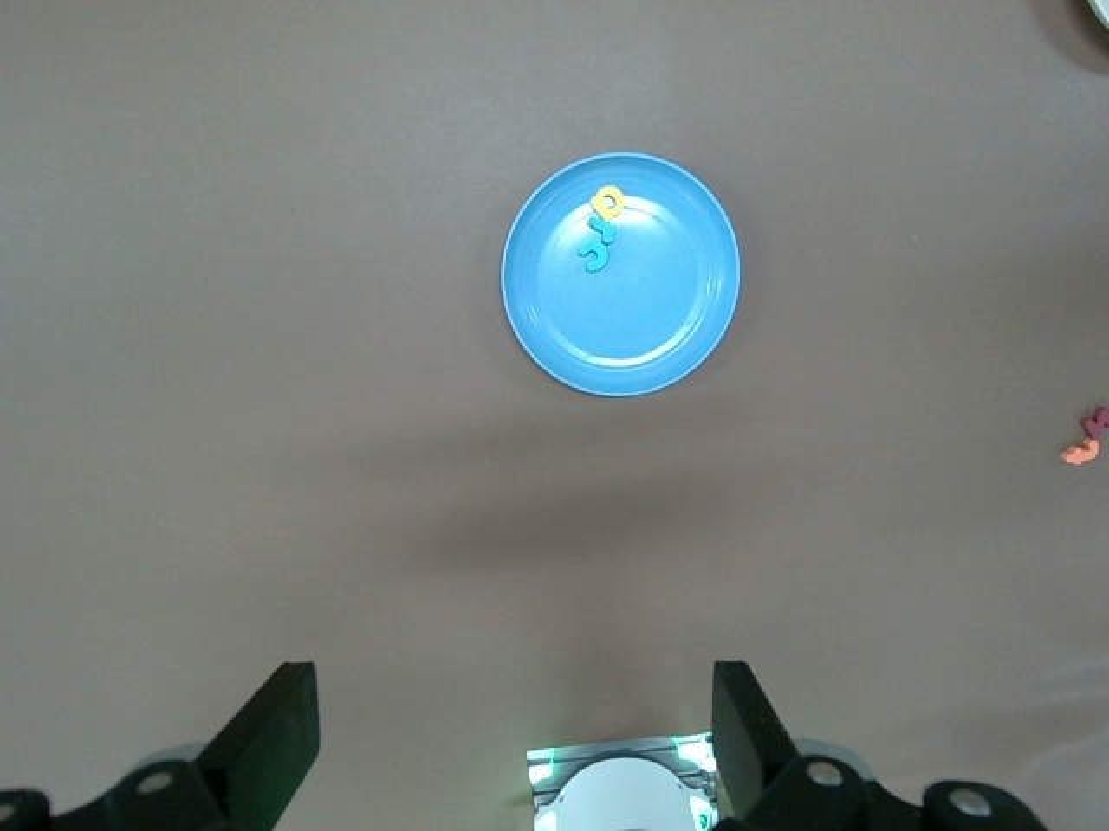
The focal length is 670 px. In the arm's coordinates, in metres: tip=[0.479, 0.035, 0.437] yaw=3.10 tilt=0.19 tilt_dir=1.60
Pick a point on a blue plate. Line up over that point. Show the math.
Blue plate: pixel (626, 328)
Spot straight below the gripper: (539, 361)
Gap right in the image ≈ 0.076 m
Gap up in the image ≈ 0.024 m
Image right, in the arm's axes = (cos(yaw), sin(yaw)) = (cos(3.10), sin(3.10)) = (-0.999, 0.042)
Image up, in the arm's axes = (-sin(yaw), cos(yaw)) = (-0.042, -0.999)
Move = gap right × image right + gap up × image up = 0.076 × (-0.999, 0.042) + 0.024 × (-0.042, -0.999) = (-0.077, -0.021) m
Goal = tip + move = (0.479, 0.035) + (-0.077, -0.021) = (0.402, 0.014) m
Distance to move = √((-0.077)² + (-0.021)²) = 0.080 m
Lined up before the move (within 0.02 m)? 0.080 ≥ 0.02, so no
